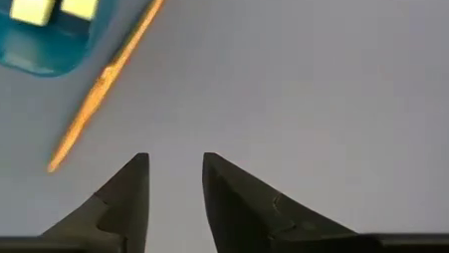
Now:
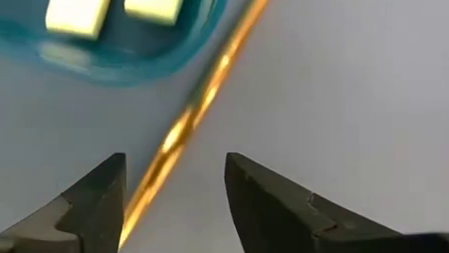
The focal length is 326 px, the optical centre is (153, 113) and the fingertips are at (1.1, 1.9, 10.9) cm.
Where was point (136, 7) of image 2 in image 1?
[70, 4]
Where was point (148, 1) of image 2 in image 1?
out of view
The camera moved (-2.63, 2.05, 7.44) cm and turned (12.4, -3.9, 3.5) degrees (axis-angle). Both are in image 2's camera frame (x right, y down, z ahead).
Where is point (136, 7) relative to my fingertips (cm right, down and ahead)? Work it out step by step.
Match in image 1: (70, 4)
Lens distortion: small
With the camera's turn undone = (70, 4) rotated by (-12.4, 3.9, -3.5) degrees = (92, 83)
Disparity in y = 83 - 7 = 76 px
Pixels from centre = 83 - 113 = -30 px
Depth = (focal length * move down - pixels from centre * move ahead) / disparity = (326 * 2.05 - (-30) * 7.44) / 76 = (668.3 - (-223.2)) / 76 = 891.5 / 76 = 11.7 cm
Right of the camera = (x - centre x) * depth / focal length = (136 - 153) * 11.7 / 326 = -0.6 cm
Down from the camera = (y - centre y) * depth / focal length = (7 - 113) * 11.7 / 326 = -3.8 cm
From the fingertips = (right, down, depth) - fingertips = (-0.6, -3.8, 11.7) - (1.1, 1.9, 10.9) = (-1.7, -5.7, 0.8) cm
Would closing now pinch that exact spot? no
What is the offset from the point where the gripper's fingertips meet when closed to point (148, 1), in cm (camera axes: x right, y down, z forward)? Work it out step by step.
Match in image 1: out of view, so can't triangulate
Estimated depth ~ 11.0 cm
Right of the camera = (x - centre x) * depth / focal length = (148 - 153) * 11.0 / 326 = -0.2 cm
Down from the camera = (y - centre y) * depth / focal length = (1 - 113) * 11.0 / 326 = -3.8 cm
From the fingertips = (right, down, depth) - fingertips = (-0.2, -3.8, 11.0) - (1.1, 1.9, 10.9) = (-1.3, -5.7, 0.1) cm
Would closing now pinch that exact spot? no
